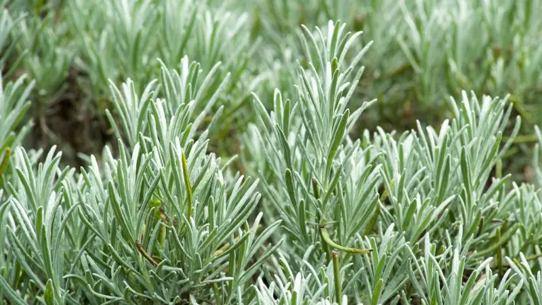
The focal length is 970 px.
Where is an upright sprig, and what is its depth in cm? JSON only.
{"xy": [320, 147], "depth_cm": 54.6}
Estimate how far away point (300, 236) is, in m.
0.562
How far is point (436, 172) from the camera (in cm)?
57.2
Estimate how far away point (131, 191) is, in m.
0.518
